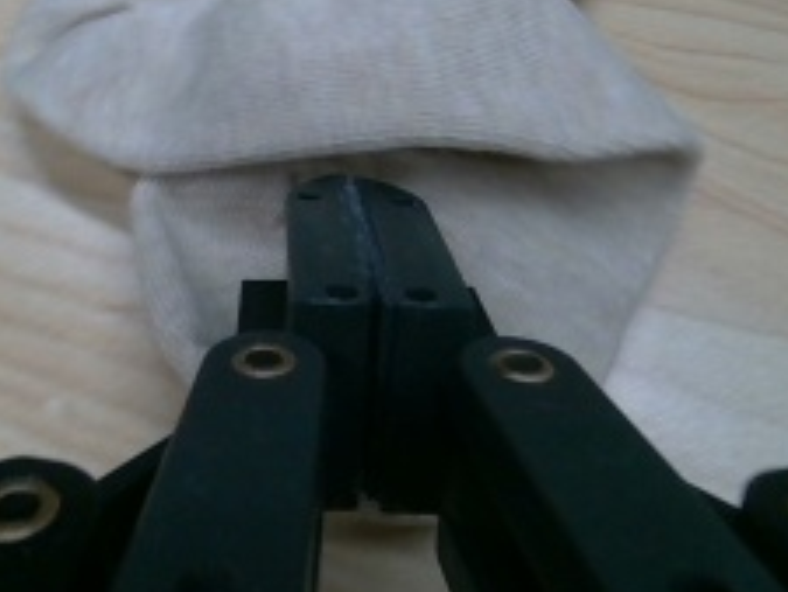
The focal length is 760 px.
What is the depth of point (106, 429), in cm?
10.4
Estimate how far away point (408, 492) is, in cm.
7.8
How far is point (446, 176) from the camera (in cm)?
10.3
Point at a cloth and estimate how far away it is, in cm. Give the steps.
Location: (299, 19)
Edge pixels: (12, 85), (646, 85)
Apparent size = 646 − 12 = 634 px
Real size ≈ 9.4 cm
Depth = focal length × real size / apparent size = 760 × 9.4 / 634 = 11.3 cm
